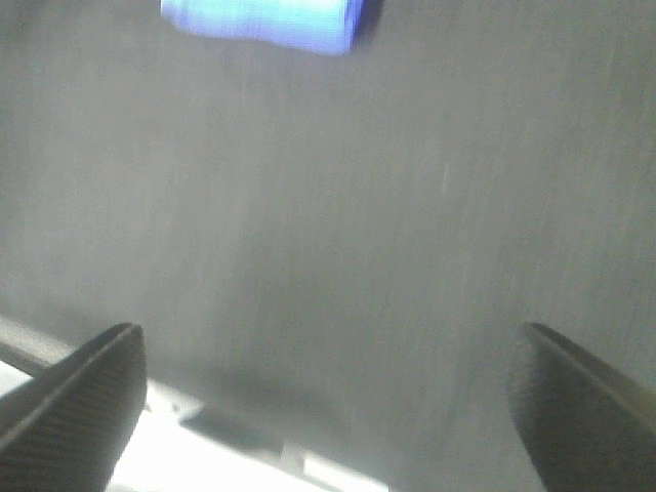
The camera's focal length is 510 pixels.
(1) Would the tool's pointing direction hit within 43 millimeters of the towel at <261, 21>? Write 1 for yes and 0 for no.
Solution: 0
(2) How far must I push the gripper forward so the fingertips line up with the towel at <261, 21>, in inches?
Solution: 15 inches
